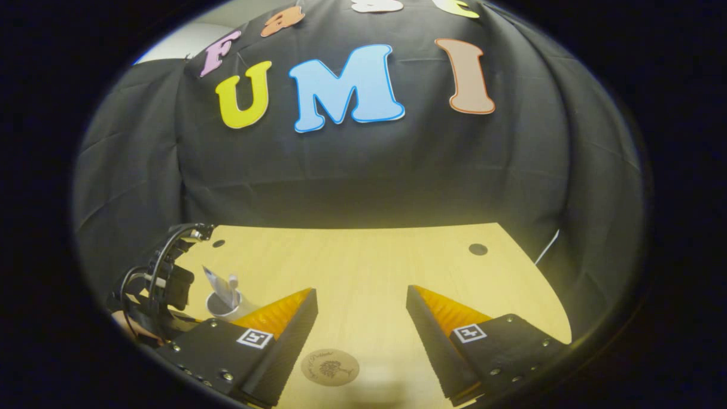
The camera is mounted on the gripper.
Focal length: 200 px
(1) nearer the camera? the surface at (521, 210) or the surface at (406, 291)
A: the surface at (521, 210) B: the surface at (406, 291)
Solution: B
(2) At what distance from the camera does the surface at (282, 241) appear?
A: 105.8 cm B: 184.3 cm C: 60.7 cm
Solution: C
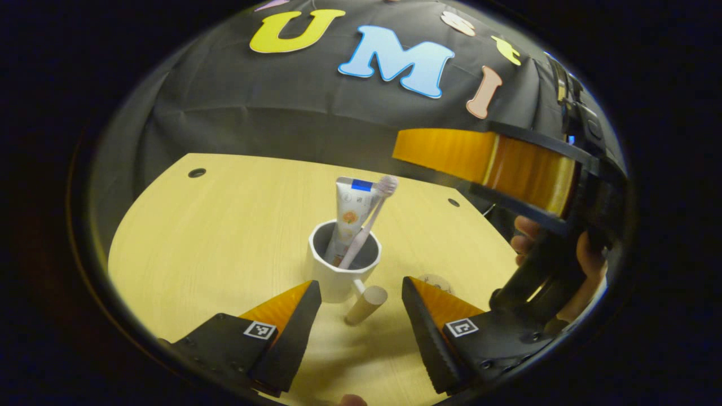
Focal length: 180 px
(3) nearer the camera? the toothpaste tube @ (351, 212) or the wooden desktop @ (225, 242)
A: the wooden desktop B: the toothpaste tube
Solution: B
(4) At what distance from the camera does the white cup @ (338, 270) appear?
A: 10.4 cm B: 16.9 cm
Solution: B
